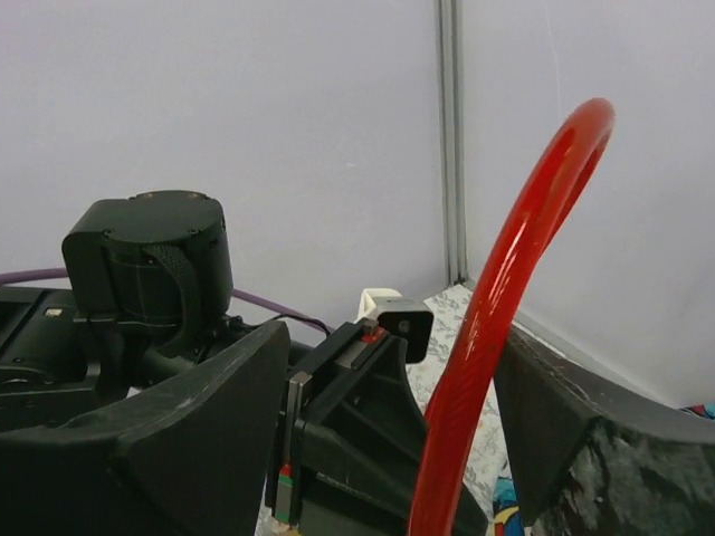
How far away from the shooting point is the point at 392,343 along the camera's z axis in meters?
0.272

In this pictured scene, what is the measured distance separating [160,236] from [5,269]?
511 millimetres

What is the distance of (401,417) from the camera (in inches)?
9.19

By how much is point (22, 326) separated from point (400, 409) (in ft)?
0.668

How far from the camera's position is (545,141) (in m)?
0.662

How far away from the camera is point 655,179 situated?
53.6 cm

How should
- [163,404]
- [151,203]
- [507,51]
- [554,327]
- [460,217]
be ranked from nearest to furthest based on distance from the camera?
1. [163,404]
2. [151,203]
3. [507,51]
4. [554,327]
5. [460,217]

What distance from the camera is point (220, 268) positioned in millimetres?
246

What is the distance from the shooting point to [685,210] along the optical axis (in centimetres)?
51.9

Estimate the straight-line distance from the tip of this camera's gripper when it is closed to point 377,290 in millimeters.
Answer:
176

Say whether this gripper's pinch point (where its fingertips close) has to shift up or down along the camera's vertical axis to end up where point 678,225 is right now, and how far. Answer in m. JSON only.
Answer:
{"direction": "up", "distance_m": 0.070}

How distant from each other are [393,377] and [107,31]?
0.535 meters

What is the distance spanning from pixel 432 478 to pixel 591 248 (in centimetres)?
62.8

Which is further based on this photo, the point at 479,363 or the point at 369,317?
the point at 369,317

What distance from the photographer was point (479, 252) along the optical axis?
89.4 cm

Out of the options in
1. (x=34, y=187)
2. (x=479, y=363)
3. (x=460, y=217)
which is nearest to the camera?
(x=479, y=363)

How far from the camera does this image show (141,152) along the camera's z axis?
0.625 meters

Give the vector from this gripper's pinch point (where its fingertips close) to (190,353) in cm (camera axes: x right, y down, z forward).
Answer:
(-9.6, 2.4, 10.7)

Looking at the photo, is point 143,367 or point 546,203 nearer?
point 546,203

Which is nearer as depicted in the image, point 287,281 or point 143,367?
point 143,367

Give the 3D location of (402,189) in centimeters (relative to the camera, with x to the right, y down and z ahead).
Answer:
(7.9, -13.6, 83.7)

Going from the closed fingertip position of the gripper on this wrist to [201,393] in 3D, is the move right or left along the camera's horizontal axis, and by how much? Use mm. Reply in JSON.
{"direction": "left", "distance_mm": 39}

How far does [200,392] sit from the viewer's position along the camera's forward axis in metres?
0.092

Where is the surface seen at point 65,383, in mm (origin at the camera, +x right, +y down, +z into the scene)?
(-146, 58, 250)

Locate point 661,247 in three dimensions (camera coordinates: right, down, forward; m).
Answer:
(0.369, -0.025, 0.558)

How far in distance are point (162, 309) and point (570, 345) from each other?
0.672m

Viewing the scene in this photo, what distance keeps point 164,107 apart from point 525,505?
24.83 inches
